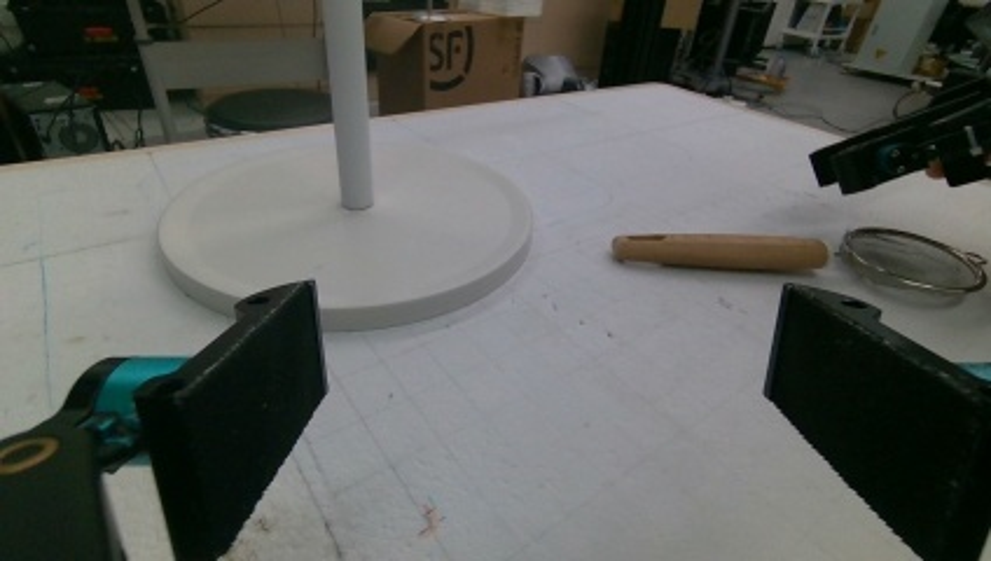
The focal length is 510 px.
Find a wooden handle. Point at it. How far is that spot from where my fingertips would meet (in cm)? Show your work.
Where the fingertips would meet: pixel (538, 314), depth ≈ 11.4 cm
Wooden handle: pixel (685, 251), depth ≈ 28.8 cm
Ahead = object depth - fingertip depth = 28.8 - 11.4 = 17.4 cm
Right of the fingertips ≈ 9.8 cm
Down from the fingertips ≈ -2.4 cm
Distance = √(ahead² + right² + down²) = √(17.4² + 9.8² + (-2.4)²) = 20.1 cm
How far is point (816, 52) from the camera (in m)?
4.123
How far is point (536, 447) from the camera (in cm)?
18.6
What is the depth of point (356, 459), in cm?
17.6
